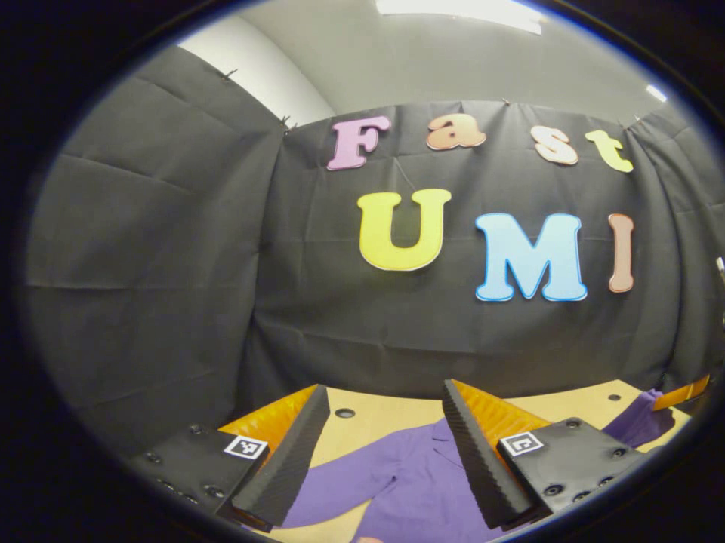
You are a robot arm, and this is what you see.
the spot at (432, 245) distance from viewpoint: 0.84 m
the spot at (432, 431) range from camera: 0.50 m
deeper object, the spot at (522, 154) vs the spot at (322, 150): the spot at (322, 150)
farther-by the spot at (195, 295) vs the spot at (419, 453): 0.41 m
